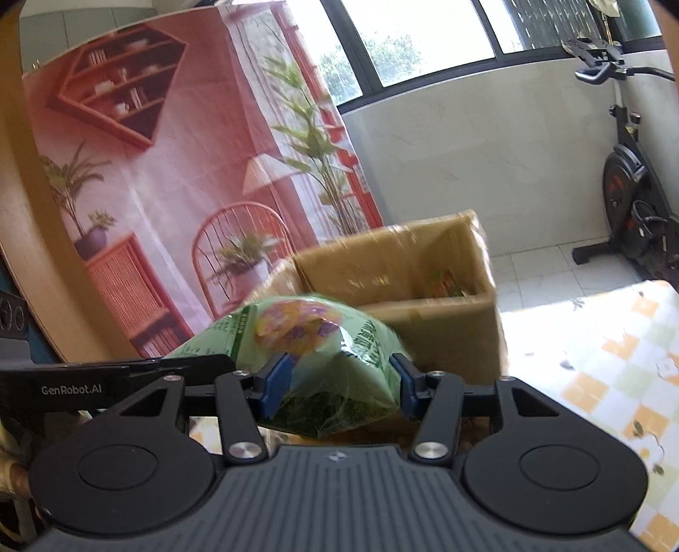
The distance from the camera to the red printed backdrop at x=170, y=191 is 0.95 meters.
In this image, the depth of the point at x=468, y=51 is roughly 1.24 meters.
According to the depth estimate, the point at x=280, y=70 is 1.14 meters from the camera.
